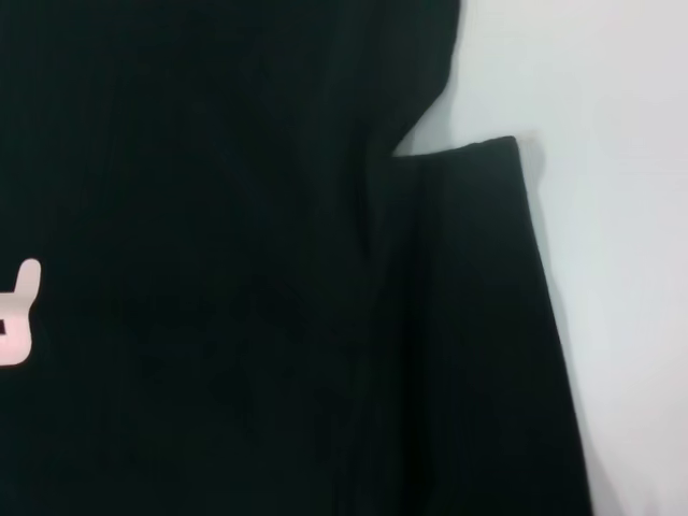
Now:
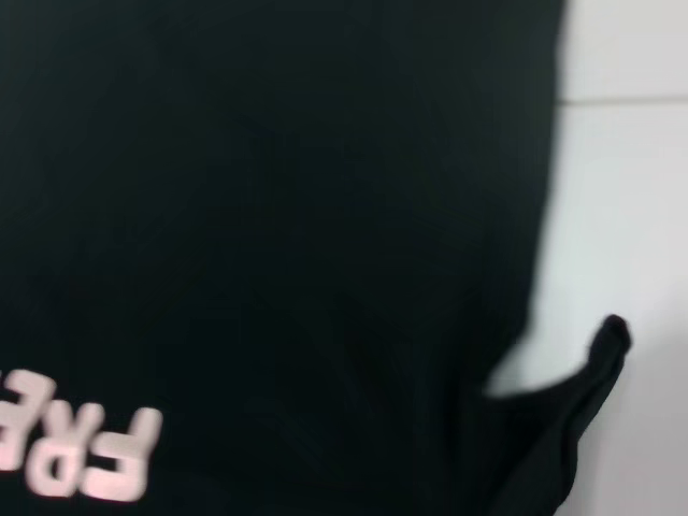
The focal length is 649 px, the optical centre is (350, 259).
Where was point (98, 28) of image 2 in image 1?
out of view
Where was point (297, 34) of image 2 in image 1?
out of view
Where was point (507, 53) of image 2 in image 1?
out of view
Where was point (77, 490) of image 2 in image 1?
out of view
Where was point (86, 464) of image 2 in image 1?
out of view
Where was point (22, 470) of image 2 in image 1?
out of view
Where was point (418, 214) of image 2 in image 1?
out of view
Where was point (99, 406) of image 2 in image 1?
out of view
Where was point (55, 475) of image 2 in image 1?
out of view
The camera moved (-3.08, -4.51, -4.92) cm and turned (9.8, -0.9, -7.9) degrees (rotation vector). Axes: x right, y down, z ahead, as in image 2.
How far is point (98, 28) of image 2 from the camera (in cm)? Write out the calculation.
Same point in image 1: out of view, so can't triangulate
Estimated depth ≈ 48.6 cm
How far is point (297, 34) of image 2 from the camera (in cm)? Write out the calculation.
Same point in image 1: out of view, so can't triangulate
Estimated depth ≈ 42.0 cm
